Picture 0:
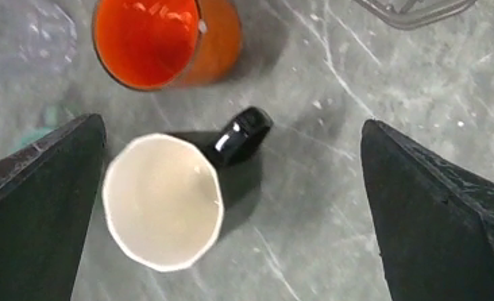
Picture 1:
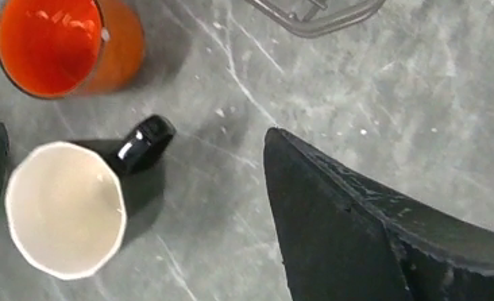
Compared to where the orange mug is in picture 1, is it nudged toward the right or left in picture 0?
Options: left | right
right
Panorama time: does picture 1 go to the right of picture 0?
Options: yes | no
yes
